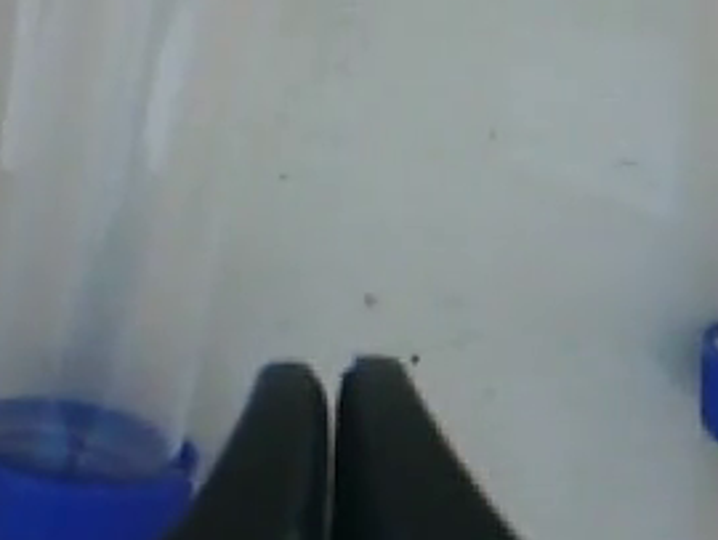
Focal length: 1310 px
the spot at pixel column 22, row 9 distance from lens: 18.3 cm.
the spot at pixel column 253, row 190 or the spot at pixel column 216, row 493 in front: The spot at pixel column 216, row 493.
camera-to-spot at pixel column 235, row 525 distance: 9.0 cm.
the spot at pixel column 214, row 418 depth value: 19.4 cm.
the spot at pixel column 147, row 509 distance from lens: 16.8 cm.
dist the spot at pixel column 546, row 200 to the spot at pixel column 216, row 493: 10.1 cm.
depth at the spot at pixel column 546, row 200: 18.4 cm.
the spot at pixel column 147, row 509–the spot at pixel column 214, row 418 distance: 2.7 cm.
